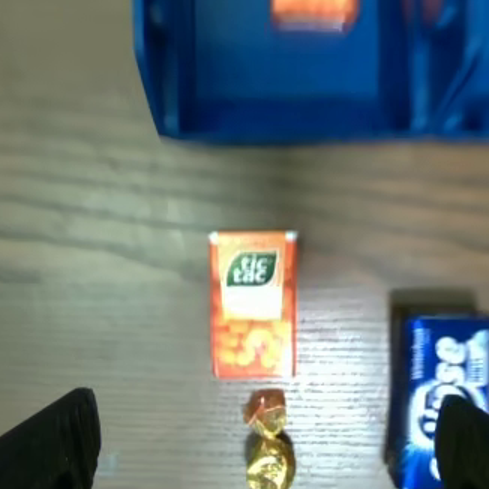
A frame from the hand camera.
What offset, measured in the gripper's frame, separates the fingertips from the blue tray at (387, 117)? Tell me briefly. Answer: The blue tray at (387, 117) is 4.4 centimetres to the right, 3.3 centimetres up and 13.2 centimetres forward.
The gripper tips — how far from the single gold candy at (267, 458)? Tell me briefly. Answer: The single gold candy at (267, 458) is 13.2 centimetres away.
